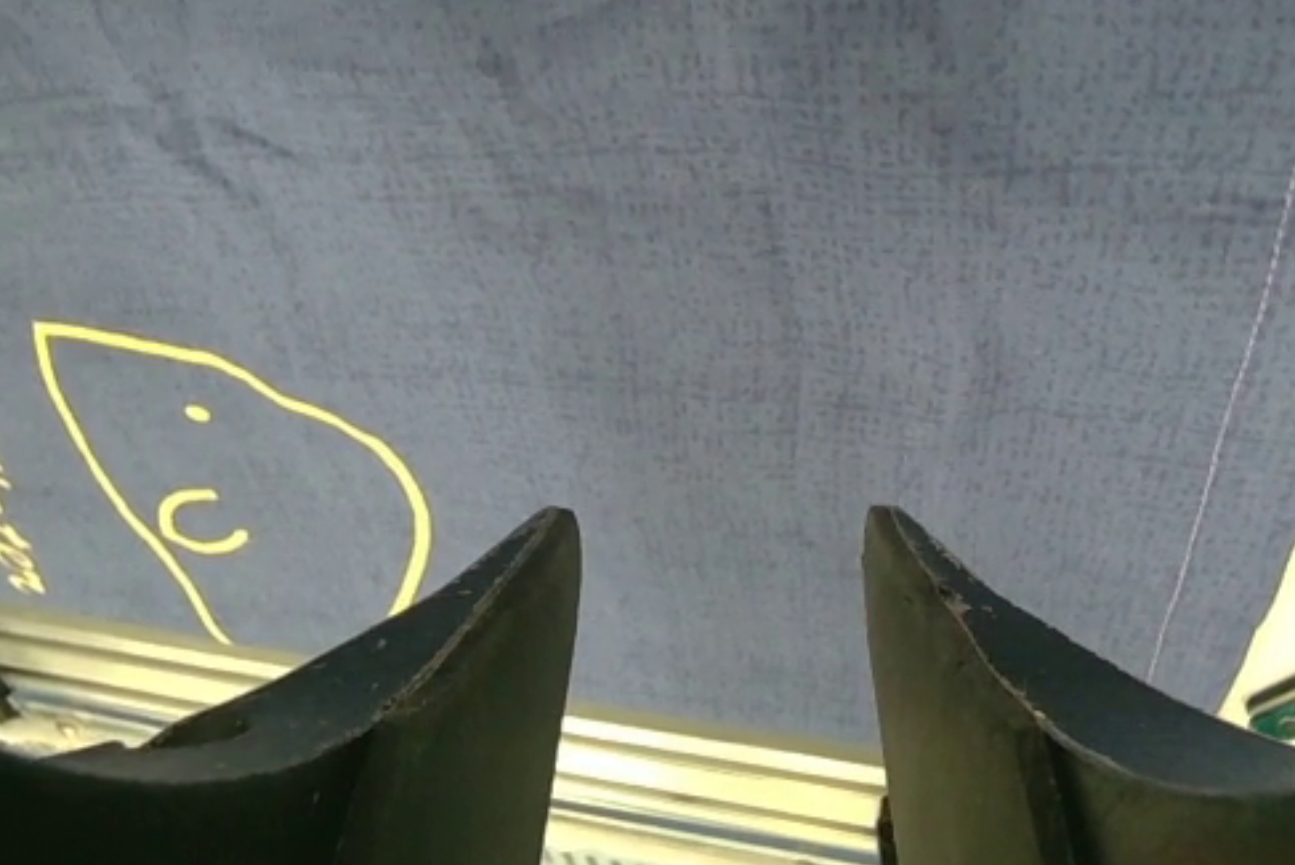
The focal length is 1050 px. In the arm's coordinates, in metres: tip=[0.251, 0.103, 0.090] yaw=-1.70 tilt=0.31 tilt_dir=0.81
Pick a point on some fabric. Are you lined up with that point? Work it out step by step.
Fabric: pixel (719, 142)
Where the gripper would land: (818, 246)
Gap right in the picture ≈ -0.021 m
Gap up in the picture ≈ 0.020 m
Picture right, in the arm's axes = (cos(yaw), sin(yaw)) = (cos(-1.70), sin(-1.70)) = (-0.129, -0.992)
Picture up, in the arm's axes = (-sin(yaw), cos(yaw)) = (0.992, -0.129)
Move = gap right · picture right + gap up · picture up = -0.021 · (-0.129, -0.992) + 0.020 · (0.992, -0.129) = (0.023, 0.018) m
New position = tip + move = (0.251, 0.103) + (0.023, 0.018) = (0.274, 0.121) m
Length of the move = √(0.023² + 0.018²) = 0.029 m
Lined up (within 0.02 m)? 0.029 ≥ 0.02, so no
